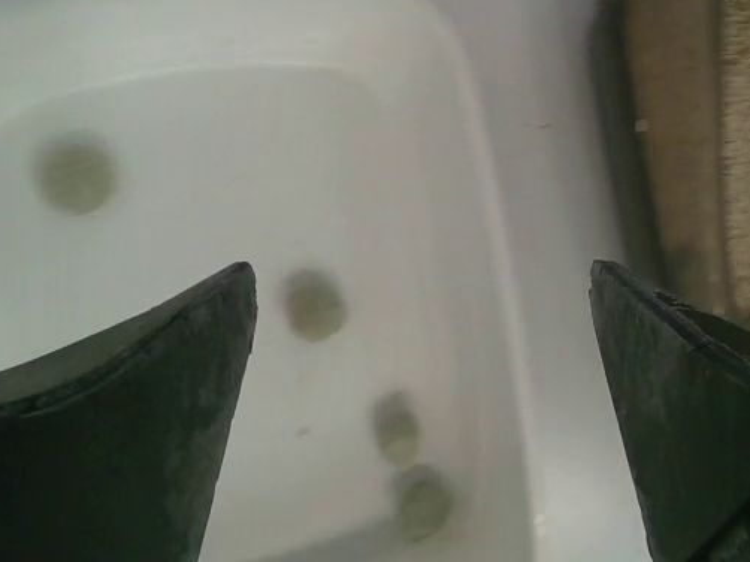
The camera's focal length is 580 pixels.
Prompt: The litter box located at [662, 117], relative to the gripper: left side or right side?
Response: The litter box located at [662, 117]? right.

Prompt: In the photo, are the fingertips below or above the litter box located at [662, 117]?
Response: The fingertips appear below the litter box located at [662, 117] in the photo.

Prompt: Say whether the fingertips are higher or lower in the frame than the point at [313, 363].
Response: The fingertips are higher in the frame.

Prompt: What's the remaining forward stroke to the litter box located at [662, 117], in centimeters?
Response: 14.6 centimeters forward.

